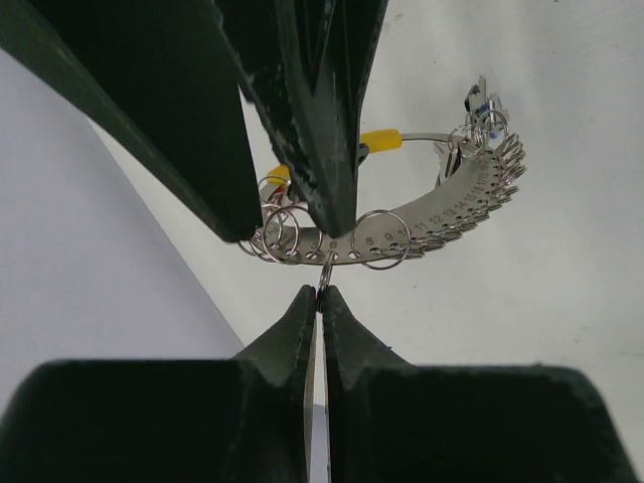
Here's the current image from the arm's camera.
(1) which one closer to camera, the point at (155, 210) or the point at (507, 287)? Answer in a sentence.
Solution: Between the point at (155, 210) and the point at (507, 287), the one closer to the camera is the point at (507, 287).
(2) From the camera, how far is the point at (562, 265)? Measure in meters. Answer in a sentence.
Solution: From the lens, the point at (562, 265) is about 0.343 meters away.
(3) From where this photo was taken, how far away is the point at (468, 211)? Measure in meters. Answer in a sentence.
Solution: The distance between the lens and the point at (468, 211) is 0.166 meters.
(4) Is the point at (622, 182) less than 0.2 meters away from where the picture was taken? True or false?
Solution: False
